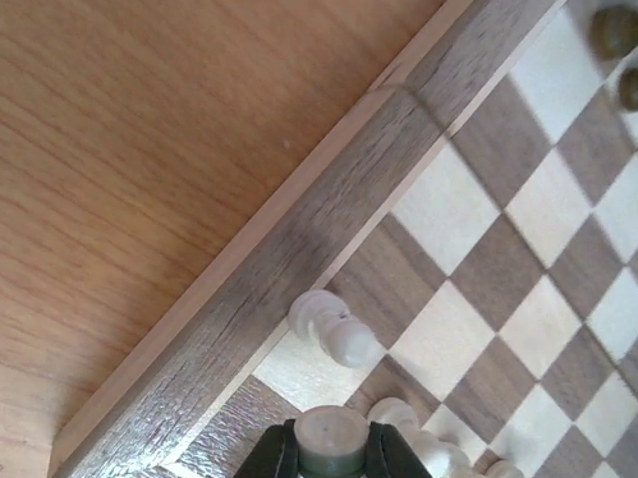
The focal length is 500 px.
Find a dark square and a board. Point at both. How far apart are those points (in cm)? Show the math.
Dark square: at (501, 271), depth ≈ 16.4 cm
Board: at (492, 215), depth ≈ 15.8 cm
Gap in the image plane ≈ 1.8 cm
Depth gap = 16.4 − 15.8 = 0.6 cm
Total distance = √(gap in the image plane² + depth gap²) = √(1.8² + 0.6²) = 1.9 cm
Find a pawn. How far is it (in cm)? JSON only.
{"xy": [620, 26], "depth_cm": 15.3}
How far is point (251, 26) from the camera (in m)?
0.142
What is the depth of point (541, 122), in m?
0.159
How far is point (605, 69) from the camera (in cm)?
16.6
